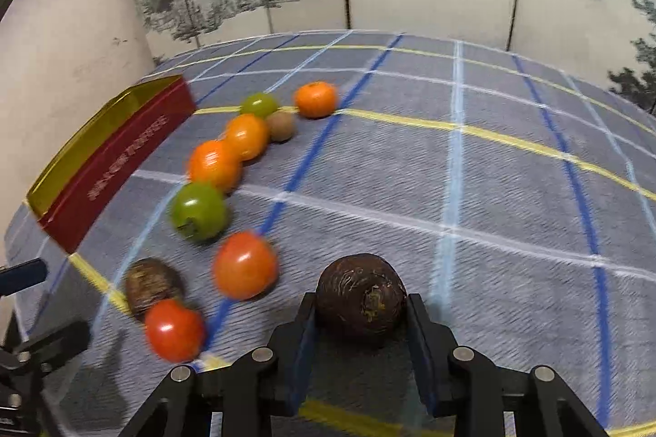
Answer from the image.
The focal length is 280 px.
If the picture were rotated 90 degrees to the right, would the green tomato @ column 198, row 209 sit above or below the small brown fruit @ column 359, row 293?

above

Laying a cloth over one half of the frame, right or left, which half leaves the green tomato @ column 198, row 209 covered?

left

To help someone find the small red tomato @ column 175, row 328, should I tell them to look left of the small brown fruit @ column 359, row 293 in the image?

yes

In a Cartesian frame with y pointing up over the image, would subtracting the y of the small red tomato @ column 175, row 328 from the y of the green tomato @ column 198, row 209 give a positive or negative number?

positive

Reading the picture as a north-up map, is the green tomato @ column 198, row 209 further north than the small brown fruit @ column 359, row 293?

yes

